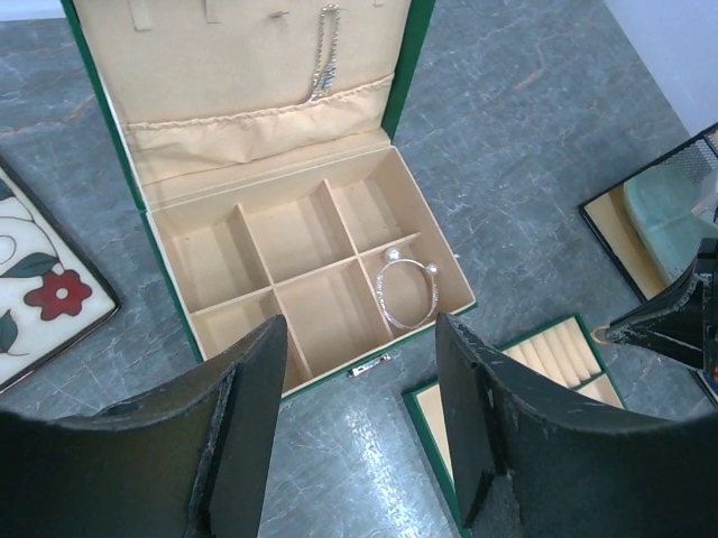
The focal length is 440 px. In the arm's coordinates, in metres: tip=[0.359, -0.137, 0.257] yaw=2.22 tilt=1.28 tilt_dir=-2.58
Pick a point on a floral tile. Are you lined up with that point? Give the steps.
Floral tile: pixel (35, 291)
Going straight down, the gripper lands at: (280, 400)
Gap right in the picture ≈ -0.189 m
Gap up in the picture ≈ 0.069 m
Picture right, in the arm's axes = (cos(yaw), sin(yaw)) = (cos(2.22), sin(2.22)) = (-0.605, 0.797)
Picture up, in the arm's axes = (-sin(yaw), cos(yaw)) = (-0.797, -0.605)
Move = gap right · picture right + gap up · picture up = -0.189 · (-0.605, 0.797) + 0.069 · (-0.797, -0.605) = (0.059, -0.192) m
New position = tip + move = (0.359, -0.137) + (0.059, -0.192) = (0.418, -0.329) m
Distance to move = √(0.059² + (-0.192)²) = 0.201 m
Lined up (within 0.02 m)? 0.201 ≥ 0.02, so no
